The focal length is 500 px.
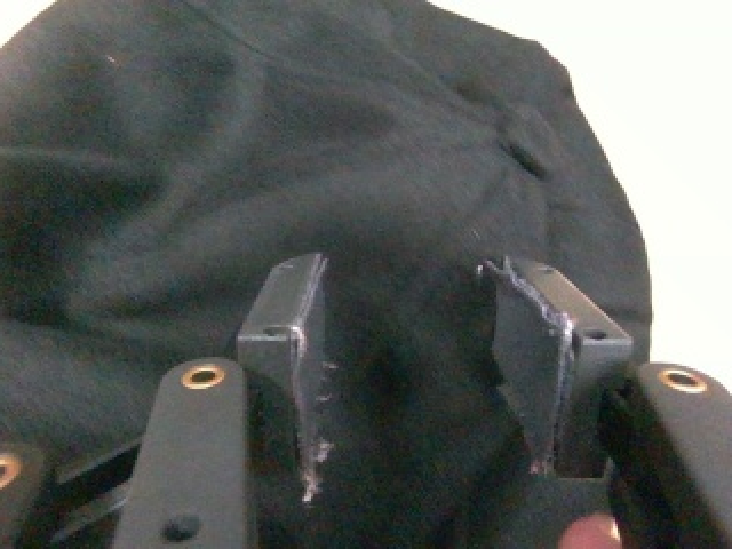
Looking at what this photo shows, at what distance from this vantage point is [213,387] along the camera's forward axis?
6.7 centimetres

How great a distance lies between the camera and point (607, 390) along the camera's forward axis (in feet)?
0.242

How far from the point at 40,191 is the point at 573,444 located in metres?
0.129

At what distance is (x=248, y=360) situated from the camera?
0.073 meters

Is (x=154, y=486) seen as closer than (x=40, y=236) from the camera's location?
Yes

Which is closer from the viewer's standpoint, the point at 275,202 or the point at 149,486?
the point at 149,486

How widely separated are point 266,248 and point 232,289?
0.016 meters

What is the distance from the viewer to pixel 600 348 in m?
0.072

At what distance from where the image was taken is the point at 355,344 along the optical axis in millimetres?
147

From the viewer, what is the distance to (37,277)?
0.386 feet

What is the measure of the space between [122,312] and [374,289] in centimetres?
7.0

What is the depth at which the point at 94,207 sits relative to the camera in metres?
0.129

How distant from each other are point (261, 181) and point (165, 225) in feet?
0.105

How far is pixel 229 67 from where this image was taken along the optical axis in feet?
0.539

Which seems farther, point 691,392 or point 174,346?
point 174,346

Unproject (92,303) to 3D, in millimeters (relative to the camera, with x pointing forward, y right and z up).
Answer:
(119, -66, -7)

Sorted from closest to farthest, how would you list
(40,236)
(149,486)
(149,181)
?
(149,486)
(40,236)
(149,181)

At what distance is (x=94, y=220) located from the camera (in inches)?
5.07

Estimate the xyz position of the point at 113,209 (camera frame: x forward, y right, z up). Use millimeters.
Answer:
(132, -68, 17)

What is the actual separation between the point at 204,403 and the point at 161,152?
0.105 m

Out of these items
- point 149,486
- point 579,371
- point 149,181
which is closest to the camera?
point 149,486

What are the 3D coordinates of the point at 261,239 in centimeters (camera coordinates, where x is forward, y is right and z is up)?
(14.2, -3.0, 1.0)
